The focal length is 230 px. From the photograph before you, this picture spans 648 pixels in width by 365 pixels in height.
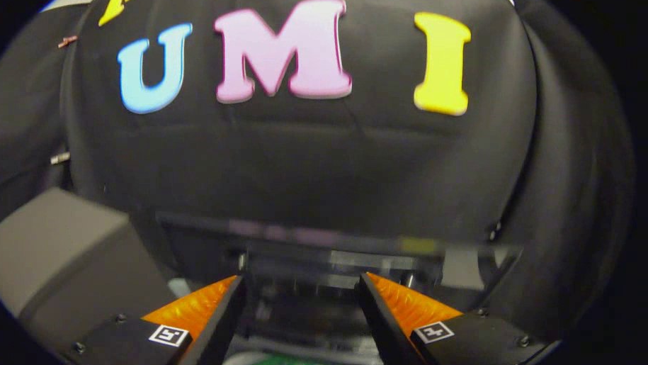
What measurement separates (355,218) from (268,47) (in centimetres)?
64.7

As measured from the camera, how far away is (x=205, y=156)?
2.295 ft

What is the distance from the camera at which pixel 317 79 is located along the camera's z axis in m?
0.56

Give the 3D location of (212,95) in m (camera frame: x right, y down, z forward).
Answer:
(-0.333, -0.309, 0.605)

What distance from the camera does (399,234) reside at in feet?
2.44

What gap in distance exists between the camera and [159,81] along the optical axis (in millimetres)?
588

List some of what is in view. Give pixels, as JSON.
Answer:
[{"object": "lid", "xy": [333, 244]}, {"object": "grey box", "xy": [57, 262]}, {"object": "washing machine", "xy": [297, 355]}]

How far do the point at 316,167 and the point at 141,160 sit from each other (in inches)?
28.78

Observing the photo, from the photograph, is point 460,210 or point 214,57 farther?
point 460,210

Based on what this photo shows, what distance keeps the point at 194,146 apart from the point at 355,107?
53.5 cm

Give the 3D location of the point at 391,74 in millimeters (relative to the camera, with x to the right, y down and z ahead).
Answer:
(188, -333, 549)

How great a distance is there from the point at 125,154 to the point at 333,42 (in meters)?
0.97

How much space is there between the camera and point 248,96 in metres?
0.60

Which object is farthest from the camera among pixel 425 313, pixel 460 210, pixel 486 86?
pixel 460 210

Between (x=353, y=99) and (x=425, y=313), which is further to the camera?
(x=353, y=99)

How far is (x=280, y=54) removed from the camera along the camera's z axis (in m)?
0.54

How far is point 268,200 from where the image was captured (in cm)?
74.2

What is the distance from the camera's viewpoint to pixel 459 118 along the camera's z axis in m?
0.58
